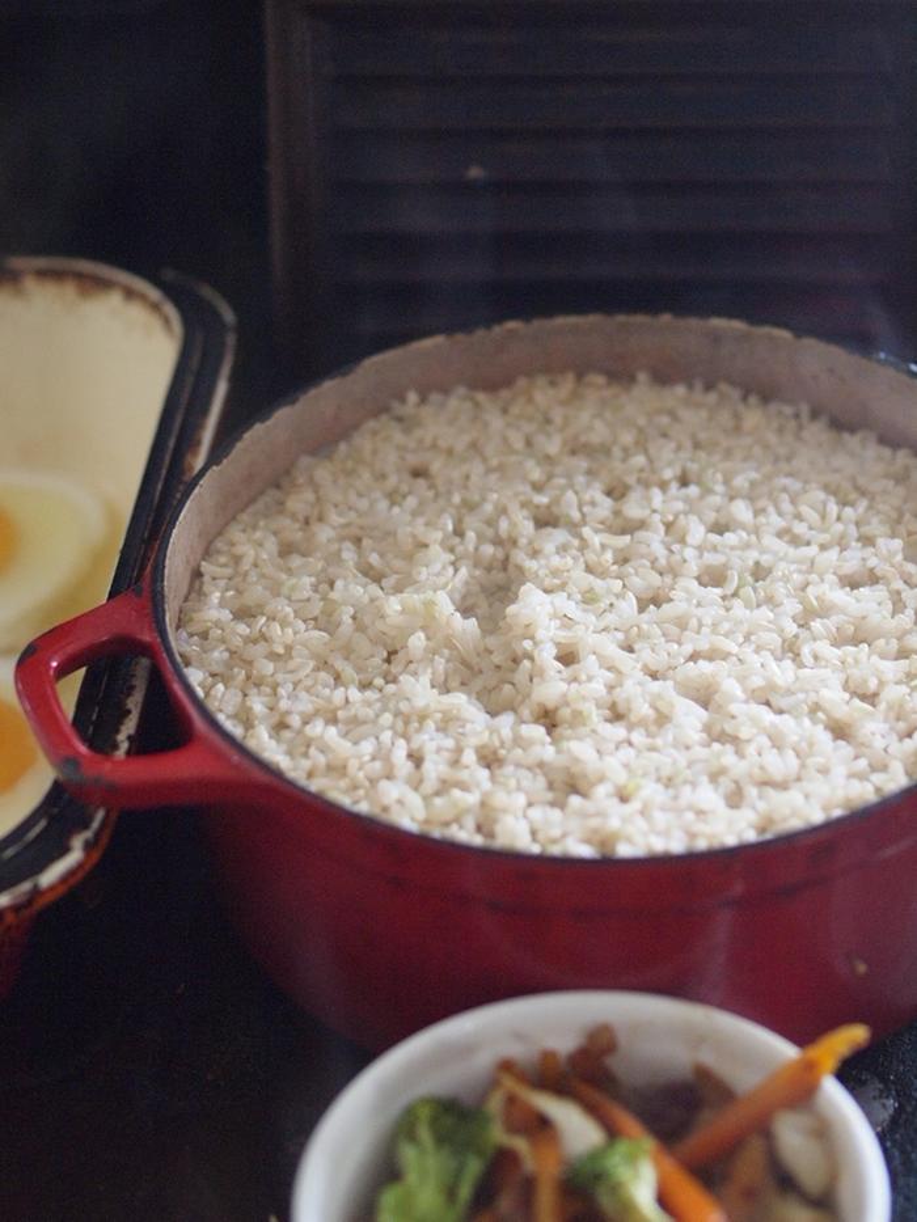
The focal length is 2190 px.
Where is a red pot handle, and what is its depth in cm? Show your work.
Pixel: (129, 772)
Opposite edges: (50, 630), (197, 803)
Span in pixels = √((197 - 50)² + (803 - 630)²) = 227 px
Actual span ≈ 6.4 cm
Depth = focal length × actual span / span in pixels = 2190 × 6.4 / 227 = 61.7 cm
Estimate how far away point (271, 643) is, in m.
0.69
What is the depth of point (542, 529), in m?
0.74
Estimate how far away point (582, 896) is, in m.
0.58
